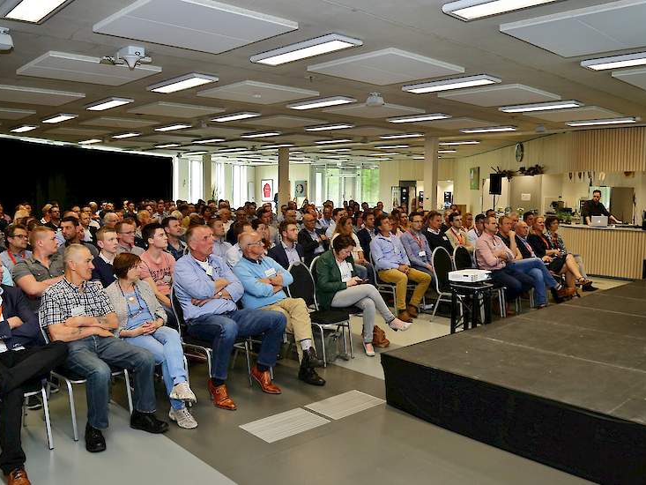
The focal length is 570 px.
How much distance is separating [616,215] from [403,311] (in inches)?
339

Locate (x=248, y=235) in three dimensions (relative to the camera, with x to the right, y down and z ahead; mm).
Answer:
(-645, -57, 4918)

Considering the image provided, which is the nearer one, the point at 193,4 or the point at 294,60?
the point at 193,4

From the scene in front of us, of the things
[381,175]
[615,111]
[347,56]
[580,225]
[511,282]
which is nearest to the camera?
[347,56]

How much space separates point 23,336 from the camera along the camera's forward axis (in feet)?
11.5

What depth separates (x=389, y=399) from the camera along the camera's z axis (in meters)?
4.22

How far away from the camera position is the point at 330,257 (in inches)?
213

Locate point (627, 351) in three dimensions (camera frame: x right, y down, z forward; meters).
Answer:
(2.27, 0.81, 4.25)

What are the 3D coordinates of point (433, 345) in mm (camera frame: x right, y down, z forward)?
(858, 799, 4437)

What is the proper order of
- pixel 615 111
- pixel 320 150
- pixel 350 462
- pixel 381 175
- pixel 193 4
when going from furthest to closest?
pixel 381 175 > pixel 320 150 > pixel 615 111 > pixel 193 4 > pixel 350 462

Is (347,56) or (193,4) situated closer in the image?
(193,4)

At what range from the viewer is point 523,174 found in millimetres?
15011

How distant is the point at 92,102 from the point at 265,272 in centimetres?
563

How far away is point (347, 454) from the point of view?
3441mm

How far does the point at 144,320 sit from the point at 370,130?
31.7ft

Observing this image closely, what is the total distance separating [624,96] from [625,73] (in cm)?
185

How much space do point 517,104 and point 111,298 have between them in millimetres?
6888

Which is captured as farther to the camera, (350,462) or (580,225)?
(580,225)

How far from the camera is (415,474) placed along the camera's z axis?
3198 millimetres

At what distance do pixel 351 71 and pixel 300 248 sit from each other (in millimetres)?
2276

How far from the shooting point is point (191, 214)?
30.2 feet

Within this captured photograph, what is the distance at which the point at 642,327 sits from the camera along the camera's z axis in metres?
4.94

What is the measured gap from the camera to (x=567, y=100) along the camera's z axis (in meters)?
8.23
